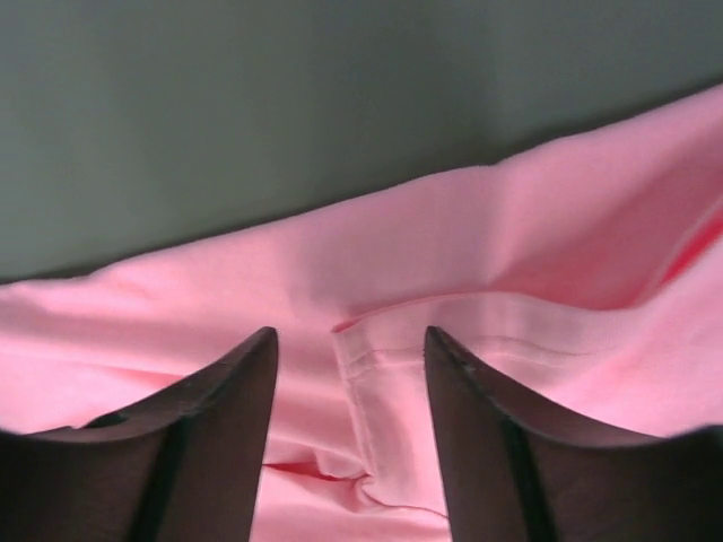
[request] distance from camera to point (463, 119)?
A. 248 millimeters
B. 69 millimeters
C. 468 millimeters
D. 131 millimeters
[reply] D.
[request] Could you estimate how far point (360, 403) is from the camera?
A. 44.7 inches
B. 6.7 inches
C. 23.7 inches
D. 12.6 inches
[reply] B.
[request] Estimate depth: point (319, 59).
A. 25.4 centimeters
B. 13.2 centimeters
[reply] B.
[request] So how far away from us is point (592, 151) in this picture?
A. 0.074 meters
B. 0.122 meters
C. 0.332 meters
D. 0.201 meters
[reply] B.
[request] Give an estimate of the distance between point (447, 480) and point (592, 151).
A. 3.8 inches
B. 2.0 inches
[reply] A.
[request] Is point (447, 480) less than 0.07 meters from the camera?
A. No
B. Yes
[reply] A.
